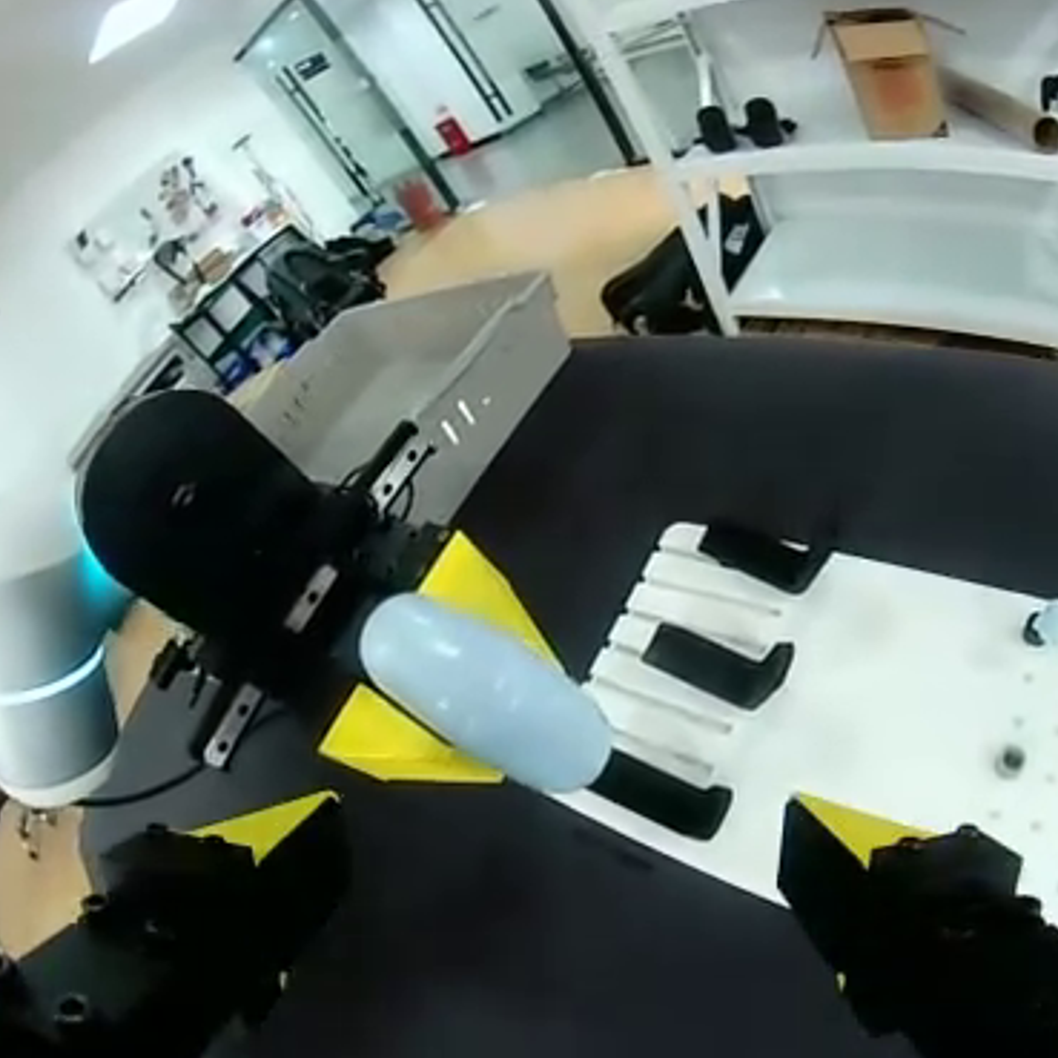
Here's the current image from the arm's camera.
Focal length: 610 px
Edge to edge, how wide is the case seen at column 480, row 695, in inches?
approximately 1.0 inches
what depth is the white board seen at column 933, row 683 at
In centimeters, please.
approximately 22.2 centimeters
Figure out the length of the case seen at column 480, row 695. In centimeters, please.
approximately 5.7 centimeters
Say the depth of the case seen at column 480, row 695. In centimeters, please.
approximately 10.8 centimeters
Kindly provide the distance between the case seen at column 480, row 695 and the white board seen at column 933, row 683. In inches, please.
approximately 7.9 inches
